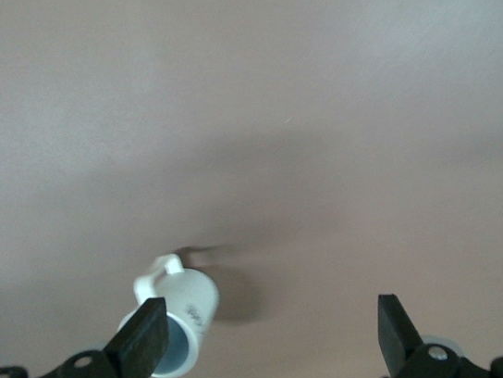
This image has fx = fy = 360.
From fingertips to the cup, what's the distance in inches?
11.1 inches.
